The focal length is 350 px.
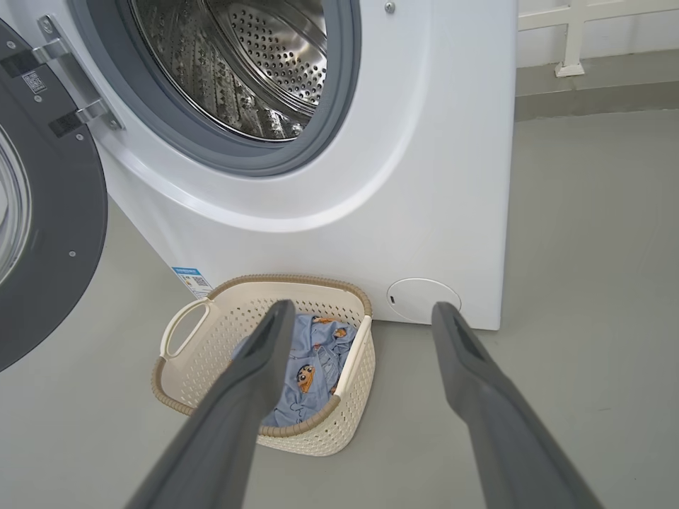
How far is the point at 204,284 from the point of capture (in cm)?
66.1

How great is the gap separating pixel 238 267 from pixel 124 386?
0.31 m

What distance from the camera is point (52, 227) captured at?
0.42m

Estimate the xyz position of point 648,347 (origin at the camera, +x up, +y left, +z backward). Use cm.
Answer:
(-12.1, -40.0, -42.7)

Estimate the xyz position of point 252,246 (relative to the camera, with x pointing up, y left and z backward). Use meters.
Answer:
(0.012, 0.128, -0.526)

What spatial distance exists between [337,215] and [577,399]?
0.37 metres

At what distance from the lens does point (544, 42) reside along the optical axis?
892mm

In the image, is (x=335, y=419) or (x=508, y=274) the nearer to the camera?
(x=335, y=419)

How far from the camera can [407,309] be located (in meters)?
0.52

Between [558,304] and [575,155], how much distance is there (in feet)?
1.42

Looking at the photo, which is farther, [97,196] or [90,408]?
[90,408]

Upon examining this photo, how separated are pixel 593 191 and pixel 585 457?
0.50 metres

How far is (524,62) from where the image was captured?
0.94 metres

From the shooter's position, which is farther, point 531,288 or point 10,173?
point 531,288

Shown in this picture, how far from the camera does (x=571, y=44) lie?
2.697 feet

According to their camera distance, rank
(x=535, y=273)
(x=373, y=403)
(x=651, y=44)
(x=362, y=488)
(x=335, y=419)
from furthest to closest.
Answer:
(x=651, y=44)
(x=535, y=273)
(x=373, y=403)
(x=362, y=488)
(x=335, y=419)

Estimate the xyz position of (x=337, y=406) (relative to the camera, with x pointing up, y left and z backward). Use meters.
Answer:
(-0.154, 0.002, -0.357)

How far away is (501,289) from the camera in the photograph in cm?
43.2

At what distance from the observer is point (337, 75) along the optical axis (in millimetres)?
323

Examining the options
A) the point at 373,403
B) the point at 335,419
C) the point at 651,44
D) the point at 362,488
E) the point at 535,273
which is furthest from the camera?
the point at 651,44

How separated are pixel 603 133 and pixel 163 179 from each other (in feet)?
3.05

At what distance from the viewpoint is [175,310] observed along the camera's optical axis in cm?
74.1

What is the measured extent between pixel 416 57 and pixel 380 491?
46.1 centimetres
